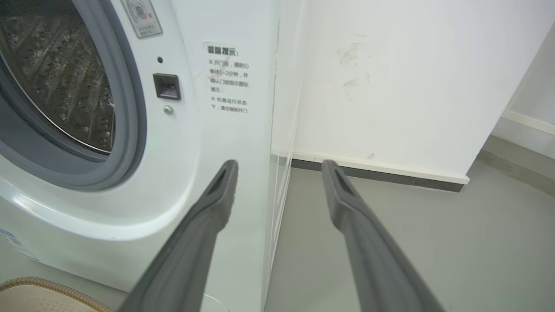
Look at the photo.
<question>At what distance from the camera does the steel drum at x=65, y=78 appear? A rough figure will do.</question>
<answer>445 mm</answer>
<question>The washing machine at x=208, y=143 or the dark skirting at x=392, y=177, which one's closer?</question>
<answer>the washing machine</answer>
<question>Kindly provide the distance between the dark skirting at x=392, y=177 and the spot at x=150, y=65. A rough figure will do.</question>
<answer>889 mm</answer>
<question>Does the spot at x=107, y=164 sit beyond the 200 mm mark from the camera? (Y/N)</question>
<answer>Y</answer>
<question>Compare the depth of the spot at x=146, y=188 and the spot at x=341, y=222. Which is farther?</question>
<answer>the spot at x=146, y=188</answer>
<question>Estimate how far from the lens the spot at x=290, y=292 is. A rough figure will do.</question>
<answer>497 mm</answer>
